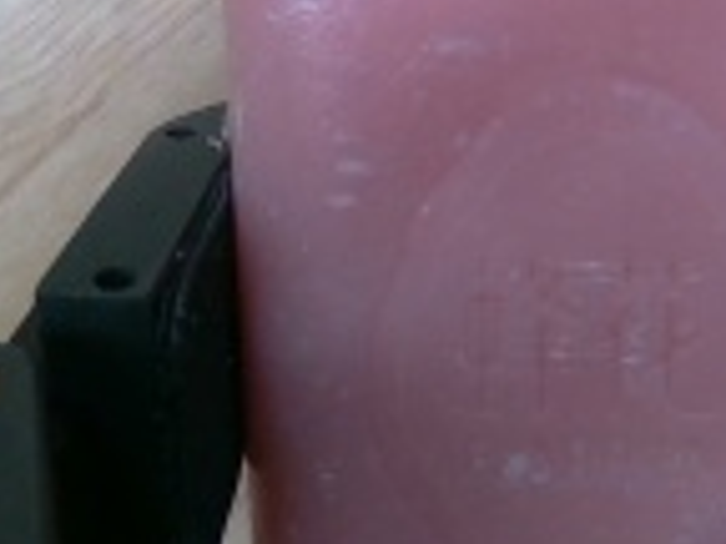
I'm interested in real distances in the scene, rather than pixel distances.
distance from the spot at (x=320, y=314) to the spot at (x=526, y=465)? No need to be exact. 0.02 meters.
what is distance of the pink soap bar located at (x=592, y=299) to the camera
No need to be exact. 0.08 meters.
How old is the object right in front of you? Can't tell from a photo.
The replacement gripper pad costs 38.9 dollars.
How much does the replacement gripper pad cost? It costs 38.9 dollars.
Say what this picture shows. A blurry close-up shows a pinkish object with a faint raised or pressed marking on its surface, next to a black gripper finger over a light wood-grain surface.
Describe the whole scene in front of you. A smooth, slightly shiny pink object fills most of the view, with a faint curved outline and letter-like marks on it. On the left, a black gripper finger with small holes sits against its edge. Behind them is a light surface with a wood grain.
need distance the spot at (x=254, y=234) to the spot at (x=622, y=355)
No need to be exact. 0.03 meters.
